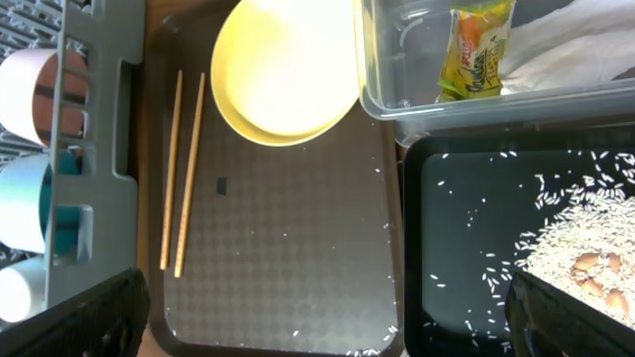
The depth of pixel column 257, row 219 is 0.39 metres.
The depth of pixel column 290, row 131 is 0.38 metres.
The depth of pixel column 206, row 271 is 0.41 metres.
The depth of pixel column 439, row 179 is 0.32 metres.
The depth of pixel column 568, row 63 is 0.27 metres.
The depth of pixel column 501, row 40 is 0.26 metres.
